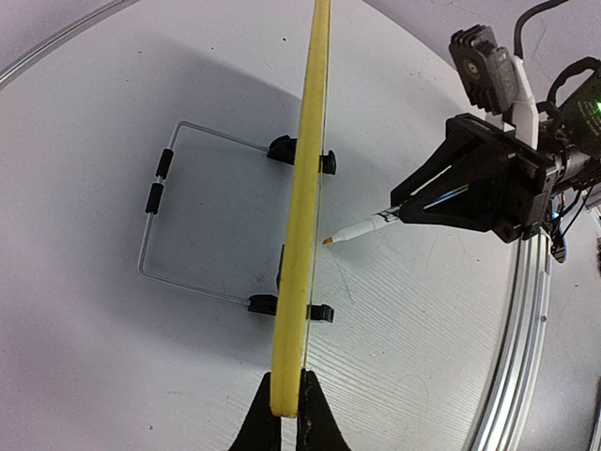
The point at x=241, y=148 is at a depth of 12.6 inches.
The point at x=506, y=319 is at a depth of 14.4 inches.
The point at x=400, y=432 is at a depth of 10.3 inches.
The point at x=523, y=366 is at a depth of 13.2 inches.
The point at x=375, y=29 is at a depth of 20.6 inches.
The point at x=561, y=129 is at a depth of 7.5 inches.
